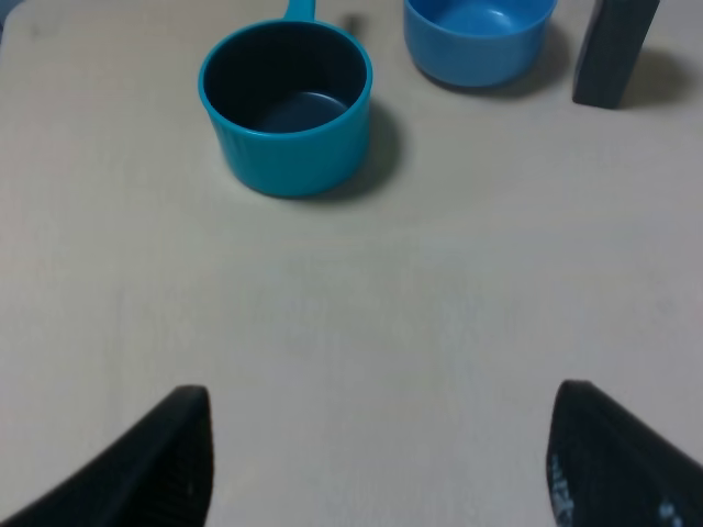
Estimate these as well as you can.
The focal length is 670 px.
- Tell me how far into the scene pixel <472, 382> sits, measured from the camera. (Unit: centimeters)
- About 35.5 centimeters from the camera.
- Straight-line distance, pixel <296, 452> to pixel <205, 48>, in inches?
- The distance is about 12.6 inches.
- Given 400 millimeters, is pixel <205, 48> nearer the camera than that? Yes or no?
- no
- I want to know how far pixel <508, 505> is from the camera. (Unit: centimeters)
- Roughly 31.8 centimeters.
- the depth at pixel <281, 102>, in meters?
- 0.450 meters.
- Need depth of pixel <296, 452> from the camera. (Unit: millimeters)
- The camera is 336 millimeters from pixel <296, 452>.
